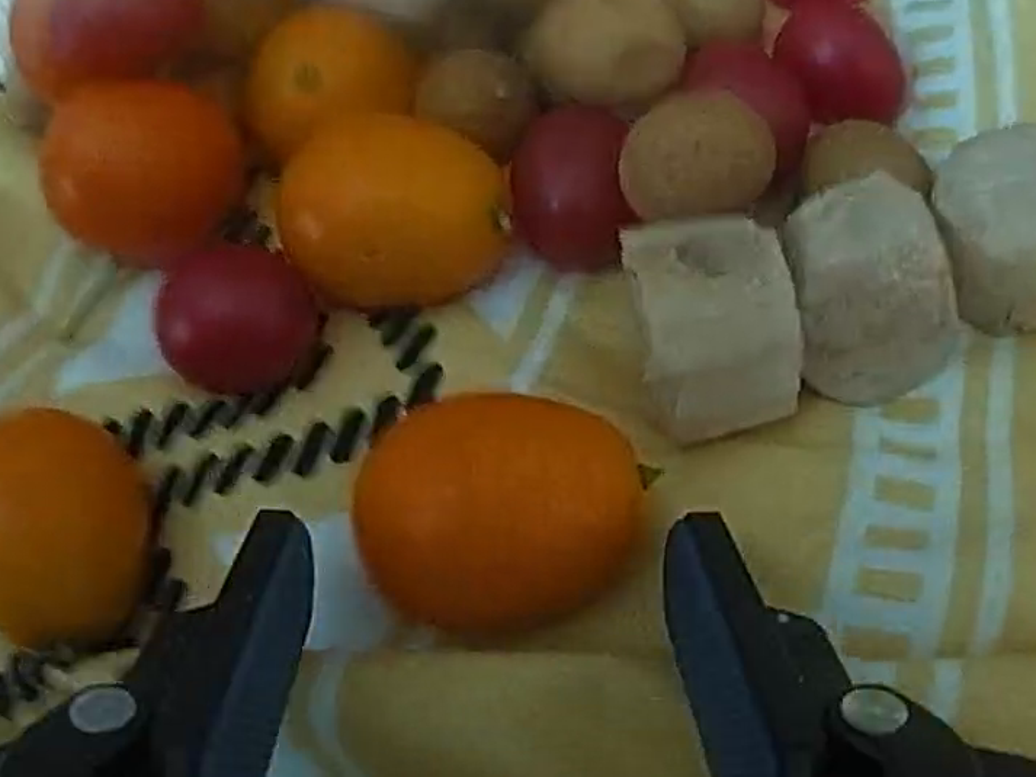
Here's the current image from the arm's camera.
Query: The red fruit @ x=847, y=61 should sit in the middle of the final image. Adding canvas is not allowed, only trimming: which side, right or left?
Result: left
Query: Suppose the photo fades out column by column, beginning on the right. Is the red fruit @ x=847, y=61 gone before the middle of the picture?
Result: yes
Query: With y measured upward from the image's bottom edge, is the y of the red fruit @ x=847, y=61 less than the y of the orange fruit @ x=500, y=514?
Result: no
